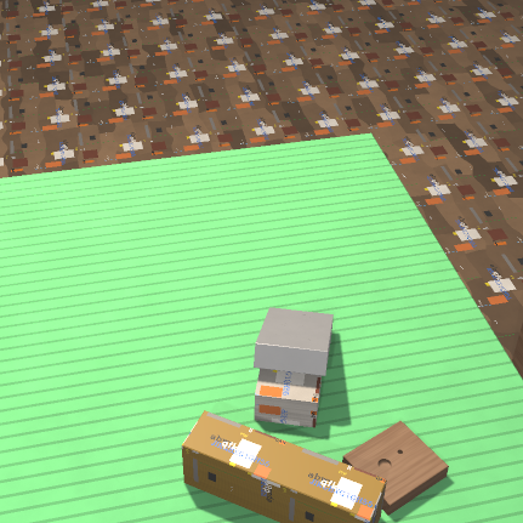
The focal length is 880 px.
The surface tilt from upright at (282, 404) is 1°.
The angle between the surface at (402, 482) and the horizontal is 0°.
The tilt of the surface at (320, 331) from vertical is 64°.
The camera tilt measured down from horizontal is 41°.
